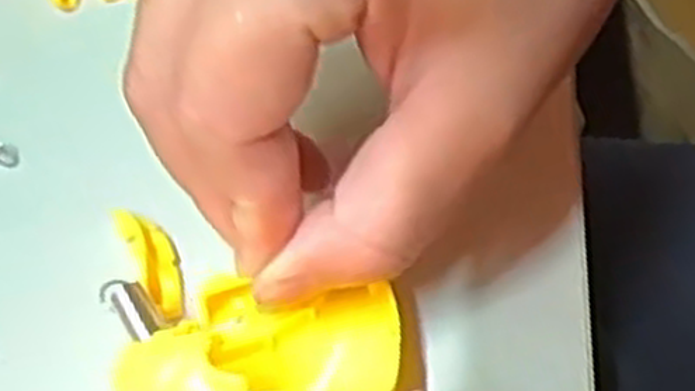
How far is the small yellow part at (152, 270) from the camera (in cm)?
24.7
